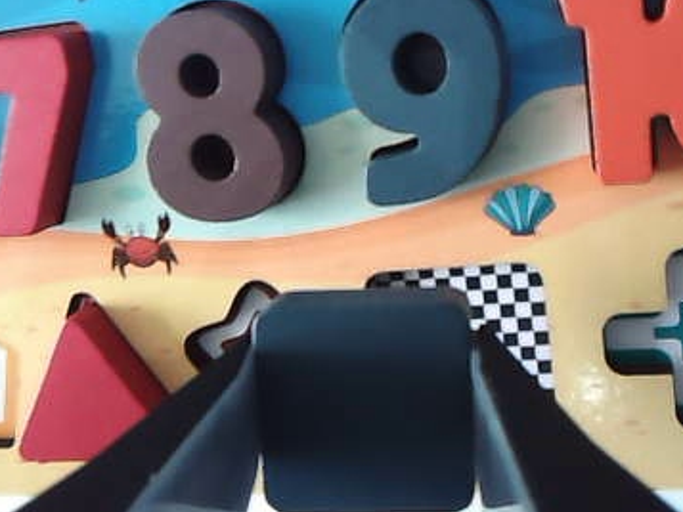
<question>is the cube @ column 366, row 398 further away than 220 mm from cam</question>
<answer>no</answer>
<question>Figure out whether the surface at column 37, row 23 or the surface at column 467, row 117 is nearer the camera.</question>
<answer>the surface at column 467, row 117</answer>
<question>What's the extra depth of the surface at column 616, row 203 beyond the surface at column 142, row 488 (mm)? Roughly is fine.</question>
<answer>about 72 mm</answer>
